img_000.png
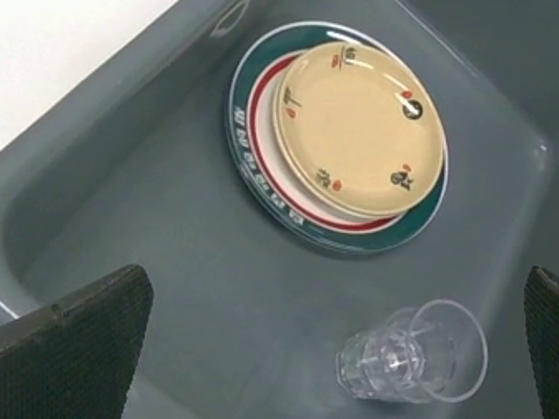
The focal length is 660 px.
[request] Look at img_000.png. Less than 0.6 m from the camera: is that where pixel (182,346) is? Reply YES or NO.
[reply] YES
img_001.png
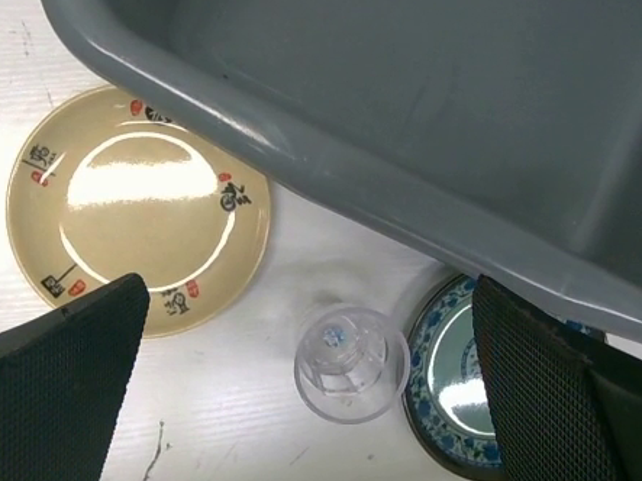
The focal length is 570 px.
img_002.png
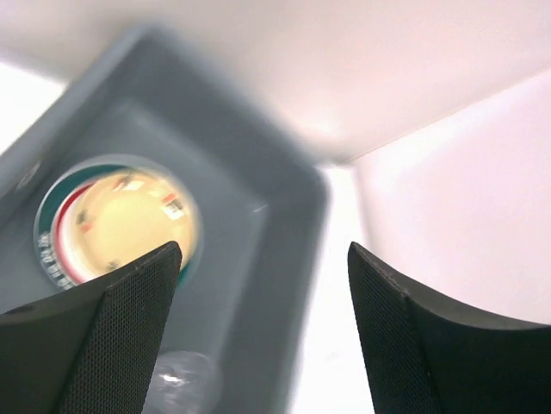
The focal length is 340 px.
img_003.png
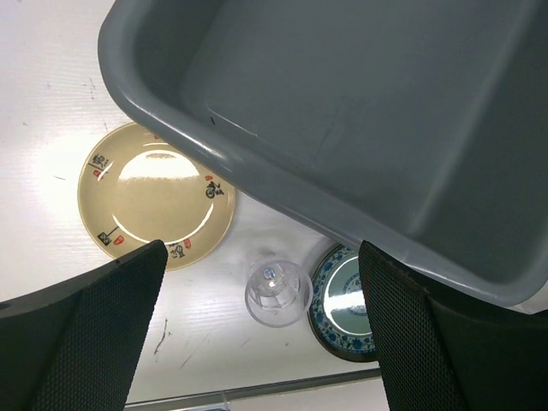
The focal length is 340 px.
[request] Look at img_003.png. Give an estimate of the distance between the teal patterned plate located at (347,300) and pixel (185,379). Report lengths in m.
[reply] 0.203
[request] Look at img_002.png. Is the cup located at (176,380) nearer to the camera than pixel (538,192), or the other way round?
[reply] cup located at (176,380)
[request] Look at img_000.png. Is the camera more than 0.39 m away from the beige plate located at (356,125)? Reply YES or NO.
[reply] YES
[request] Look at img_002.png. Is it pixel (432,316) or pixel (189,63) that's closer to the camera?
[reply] pixel (432,316)
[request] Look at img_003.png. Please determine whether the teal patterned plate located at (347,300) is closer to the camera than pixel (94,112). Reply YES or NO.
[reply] NO
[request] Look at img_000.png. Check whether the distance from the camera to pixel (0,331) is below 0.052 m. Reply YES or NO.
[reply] NO
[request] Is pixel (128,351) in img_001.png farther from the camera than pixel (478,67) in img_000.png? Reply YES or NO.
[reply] NO
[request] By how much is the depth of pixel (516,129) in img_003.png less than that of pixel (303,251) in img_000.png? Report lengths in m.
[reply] 0.161
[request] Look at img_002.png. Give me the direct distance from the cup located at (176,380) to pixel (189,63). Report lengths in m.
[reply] 0.390
